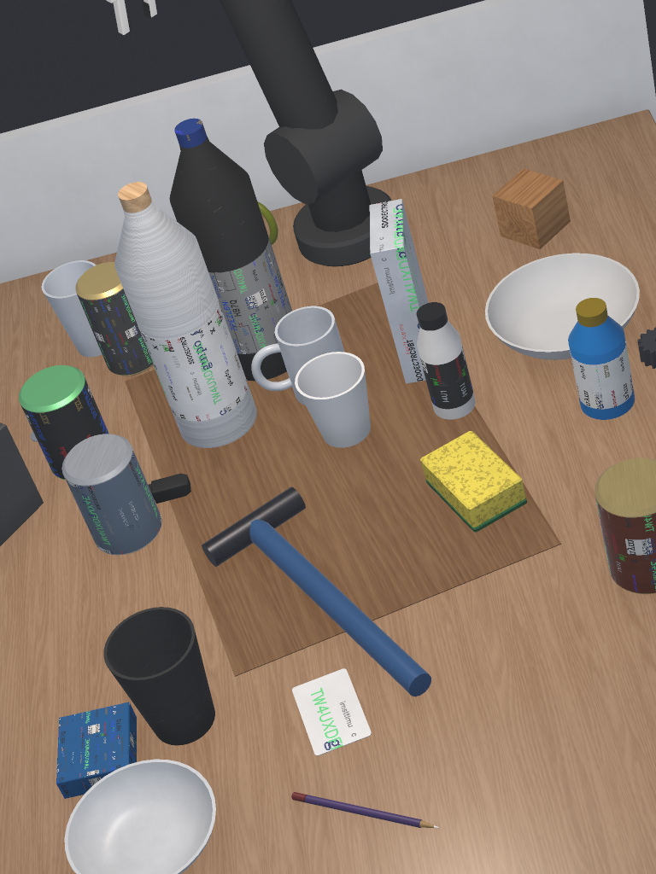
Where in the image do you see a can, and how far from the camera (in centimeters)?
(113, 321), 198.1 centimeters

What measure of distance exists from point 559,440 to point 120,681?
0.526 m

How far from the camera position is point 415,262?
6.169 ft

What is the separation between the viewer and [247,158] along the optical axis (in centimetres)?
217.1

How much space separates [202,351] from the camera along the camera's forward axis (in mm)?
1826

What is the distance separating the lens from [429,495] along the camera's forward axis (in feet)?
5.828

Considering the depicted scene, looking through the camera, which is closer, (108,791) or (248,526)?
(108,791)

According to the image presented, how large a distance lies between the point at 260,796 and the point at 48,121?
94.7cm

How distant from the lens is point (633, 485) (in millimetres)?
1566

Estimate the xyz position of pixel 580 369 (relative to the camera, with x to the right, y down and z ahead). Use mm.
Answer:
(253, -67, 1766)

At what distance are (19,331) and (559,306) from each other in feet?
2.197

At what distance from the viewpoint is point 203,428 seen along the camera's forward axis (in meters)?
1.891

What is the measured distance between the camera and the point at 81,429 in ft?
6.172

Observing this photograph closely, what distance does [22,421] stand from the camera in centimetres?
202.6

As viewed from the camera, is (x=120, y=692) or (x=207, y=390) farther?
(x=207, y=390)

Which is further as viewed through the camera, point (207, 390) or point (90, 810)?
point (207, 390)

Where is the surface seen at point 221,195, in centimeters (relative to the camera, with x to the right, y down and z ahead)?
(-11.0, -25.0, 182.2)

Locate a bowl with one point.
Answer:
(552, 299)

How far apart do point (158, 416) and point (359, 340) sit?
9.49 inches
